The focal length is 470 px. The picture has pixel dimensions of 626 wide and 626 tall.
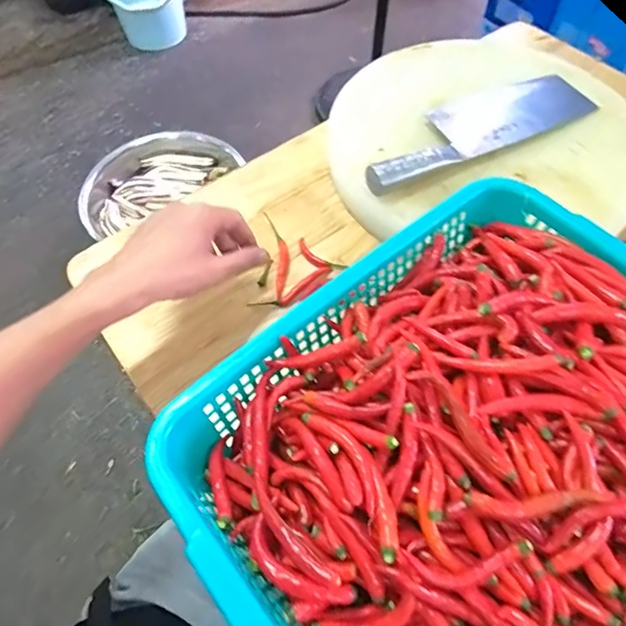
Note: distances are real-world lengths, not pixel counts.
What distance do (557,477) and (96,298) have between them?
33.9 centimetres

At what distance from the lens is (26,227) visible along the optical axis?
1532 mm

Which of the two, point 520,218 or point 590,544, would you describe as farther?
point 520,218

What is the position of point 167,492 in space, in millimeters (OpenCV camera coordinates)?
(-91, 112, 295)

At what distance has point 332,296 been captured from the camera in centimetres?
36.6

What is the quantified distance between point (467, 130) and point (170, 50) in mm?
1849

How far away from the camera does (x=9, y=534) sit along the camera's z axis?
107.9 centimetres

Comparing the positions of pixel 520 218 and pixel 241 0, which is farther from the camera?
pixel 241 0

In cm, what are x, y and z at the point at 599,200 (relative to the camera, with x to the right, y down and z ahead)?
(31.9, -12.5, 52.4)

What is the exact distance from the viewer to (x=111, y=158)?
4.839 feet

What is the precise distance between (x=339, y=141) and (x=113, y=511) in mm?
961

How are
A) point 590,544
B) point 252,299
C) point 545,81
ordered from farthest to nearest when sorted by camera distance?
point 545,81 > point 252,299 > point 590,544

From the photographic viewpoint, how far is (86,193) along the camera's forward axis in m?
1.377

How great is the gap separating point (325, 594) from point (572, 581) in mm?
152

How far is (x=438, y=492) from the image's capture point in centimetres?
28.5

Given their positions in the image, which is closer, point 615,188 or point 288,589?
point 288,589

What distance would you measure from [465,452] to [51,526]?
1136 millimetres

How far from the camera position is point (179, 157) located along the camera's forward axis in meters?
1.489

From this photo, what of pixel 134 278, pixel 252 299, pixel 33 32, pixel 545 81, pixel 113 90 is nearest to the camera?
pixel 134 278

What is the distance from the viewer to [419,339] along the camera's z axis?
0.340m

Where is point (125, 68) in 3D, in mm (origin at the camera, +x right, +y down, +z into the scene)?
(-753, -983, 1894)

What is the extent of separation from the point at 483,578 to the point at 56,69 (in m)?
2.322

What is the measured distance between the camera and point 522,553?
10.61 inches
